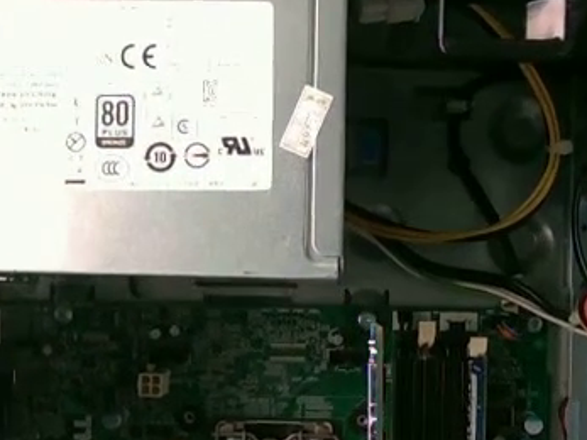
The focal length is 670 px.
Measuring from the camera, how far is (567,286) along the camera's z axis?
0.289m

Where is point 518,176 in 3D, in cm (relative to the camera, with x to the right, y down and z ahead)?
(10.1, -1.9, 29.9)

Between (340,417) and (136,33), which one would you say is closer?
(136,33)

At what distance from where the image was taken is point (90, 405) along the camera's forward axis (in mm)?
289

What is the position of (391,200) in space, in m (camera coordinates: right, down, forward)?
(0.044, -0.008, 0.302)

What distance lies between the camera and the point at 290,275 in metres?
0.149

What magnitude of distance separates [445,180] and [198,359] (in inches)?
5.31

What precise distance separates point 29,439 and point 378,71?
8.81 inches

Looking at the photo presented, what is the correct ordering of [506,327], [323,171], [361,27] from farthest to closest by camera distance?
1. [506,327]
2. [361,27]
3. [323,171]

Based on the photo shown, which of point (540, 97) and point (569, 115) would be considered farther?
point (569, 115)

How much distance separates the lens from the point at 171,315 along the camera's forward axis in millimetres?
293

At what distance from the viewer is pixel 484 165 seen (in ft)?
0.988

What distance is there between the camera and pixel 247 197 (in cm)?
15.2

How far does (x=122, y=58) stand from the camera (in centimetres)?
15.7

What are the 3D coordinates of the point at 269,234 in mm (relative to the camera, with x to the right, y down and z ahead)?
(-5, 3, 150)

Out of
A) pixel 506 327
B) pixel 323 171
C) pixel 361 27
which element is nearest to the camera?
pixel 323 171

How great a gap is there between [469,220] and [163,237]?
0.182 m

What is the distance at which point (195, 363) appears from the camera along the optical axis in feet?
0.947

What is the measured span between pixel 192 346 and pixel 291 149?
16.0cm

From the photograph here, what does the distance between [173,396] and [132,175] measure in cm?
16.0

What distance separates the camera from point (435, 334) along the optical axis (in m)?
0.275

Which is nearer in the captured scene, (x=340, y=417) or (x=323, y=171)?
(x=323, y=171)
